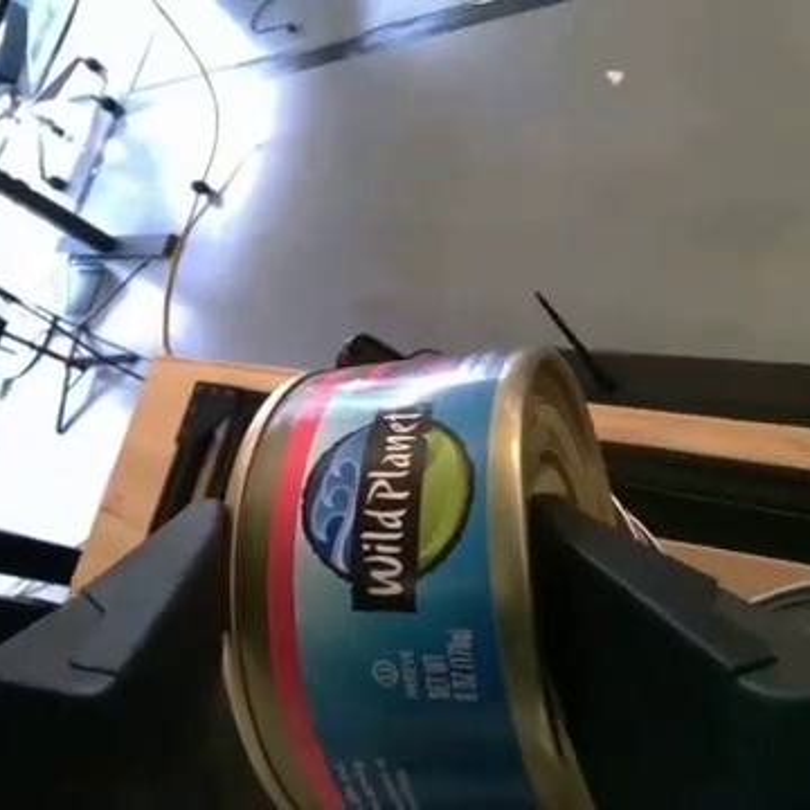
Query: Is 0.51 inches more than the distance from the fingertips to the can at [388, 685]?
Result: Nope
